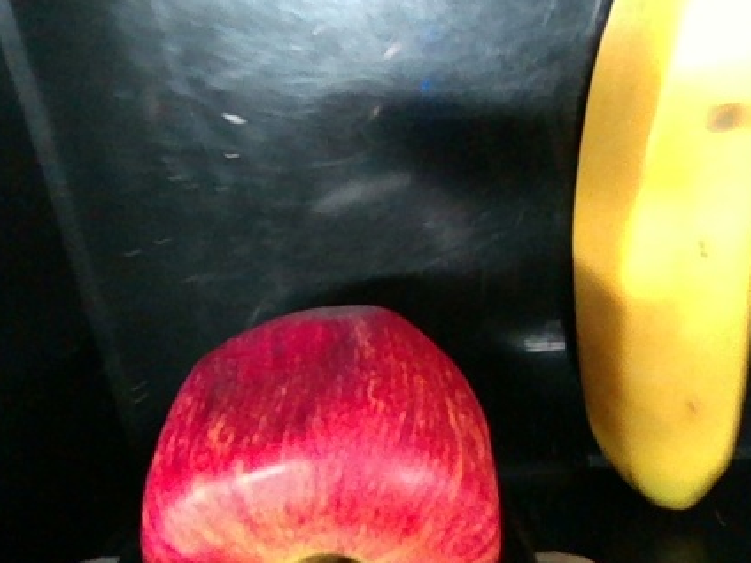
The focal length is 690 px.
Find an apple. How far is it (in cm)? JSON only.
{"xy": [319, 505], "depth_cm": 10.5}
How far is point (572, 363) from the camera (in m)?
0.199
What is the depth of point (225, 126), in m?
0.182
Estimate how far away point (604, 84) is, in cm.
15.5
